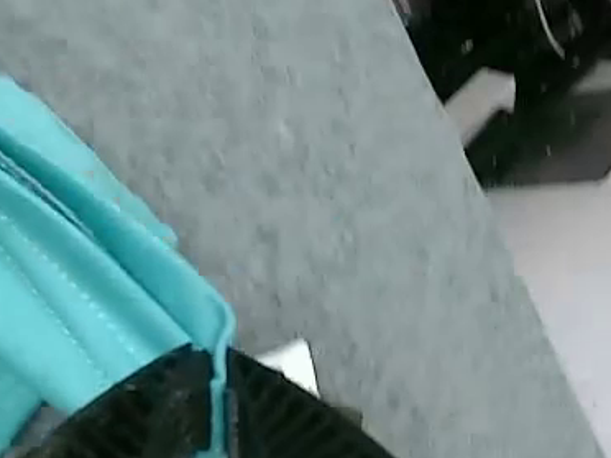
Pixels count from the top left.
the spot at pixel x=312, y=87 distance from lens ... 40.1 cm.
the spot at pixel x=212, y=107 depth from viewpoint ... 36.6 cm.
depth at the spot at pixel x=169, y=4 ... 35.5 cm.
